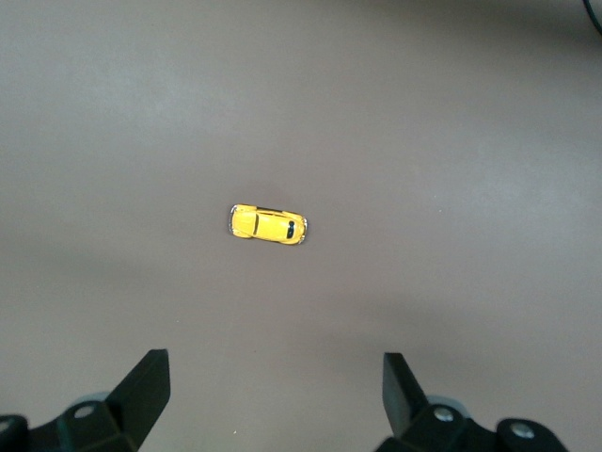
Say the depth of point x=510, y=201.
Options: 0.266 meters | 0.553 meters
0.553 meters
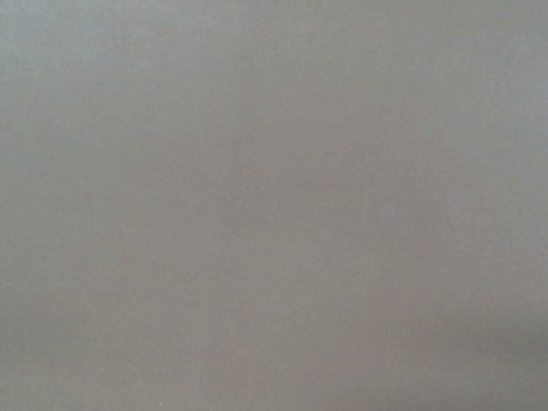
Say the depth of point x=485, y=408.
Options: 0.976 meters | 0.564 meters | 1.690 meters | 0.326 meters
0.564 meters
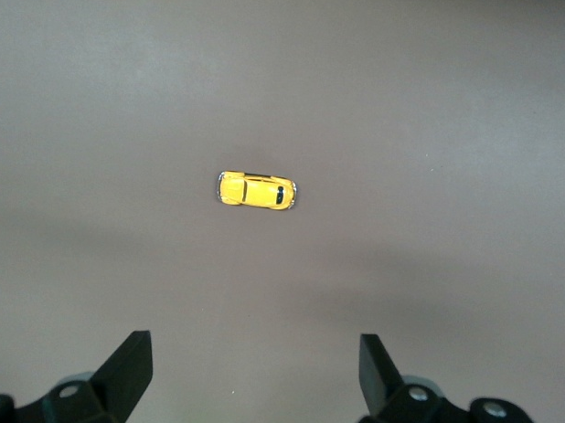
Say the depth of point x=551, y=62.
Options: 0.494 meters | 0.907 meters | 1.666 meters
0.494 meters
